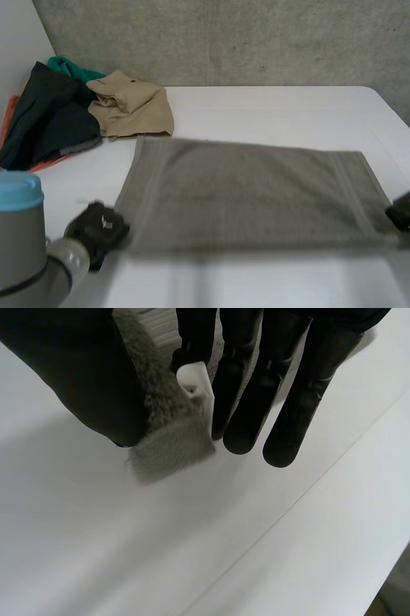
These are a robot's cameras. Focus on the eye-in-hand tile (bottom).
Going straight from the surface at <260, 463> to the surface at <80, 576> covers sixteen centimetres.
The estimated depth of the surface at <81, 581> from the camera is seventeen centimetres.
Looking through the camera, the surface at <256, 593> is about twenty-one centimetres away.
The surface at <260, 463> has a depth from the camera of twenty-two centimetres.
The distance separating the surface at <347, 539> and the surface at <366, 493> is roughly five centimetres.
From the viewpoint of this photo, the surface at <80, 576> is seventeen centimetres away.
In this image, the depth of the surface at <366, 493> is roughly twenty-six centimetres.
